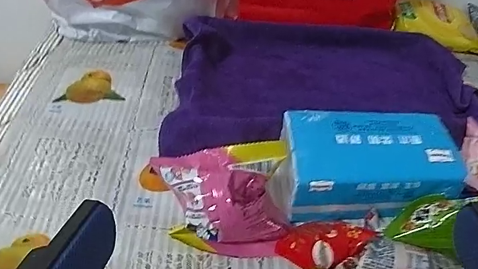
Q1. Is the purple towel @ <246, 72> closer to the camera than the blue tissue pack? Answer closer if so, farther if not.
A1. Farther

Q2. Compared to the blue tissue pack, is the purple towel @ <246, 72> down or up on screen?
A2. Up

Q3. In this gripper camera view, is the blue tissue pack too wide to fit between fingers that open to 20 cm? Write 1 for yes and 0 for no.
A3. 0

Q4. In terms of the image's left and right, which way does the purple towel @ <246, 72> go to reach the blue tissue pack?
A4. Right

